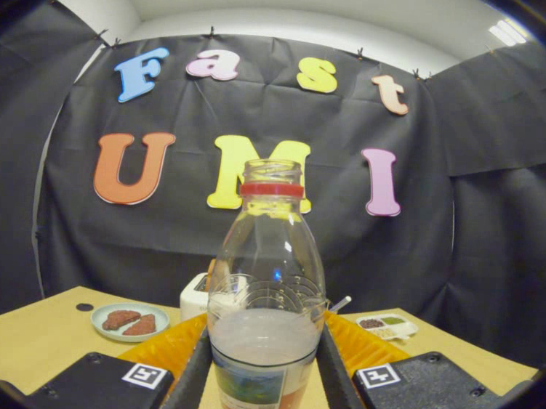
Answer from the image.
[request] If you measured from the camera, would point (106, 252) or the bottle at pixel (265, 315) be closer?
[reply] Between the bottle at pixel (265, 315) and point (106, 252), the nearer to the camera turns out to be the bottle at pixel (265, 315).
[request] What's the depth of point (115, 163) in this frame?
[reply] Looking through the camera, point (115, 163) is about 71.7 cm away.
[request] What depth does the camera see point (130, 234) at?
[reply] Point (130, 234) has a depth from the camera of 67.9 cm.
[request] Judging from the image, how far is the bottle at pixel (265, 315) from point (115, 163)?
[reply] Straight-line distance, the bottle at pixel (265, 315) to point (115, 163): 87.6 cm.
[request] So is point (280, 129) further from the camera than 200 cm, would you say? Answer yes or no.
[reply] no
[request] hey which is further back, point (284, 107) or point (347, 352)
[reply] Between point (284, 107) and point (347, 352), the object deeper in the scene is point (284, 107).
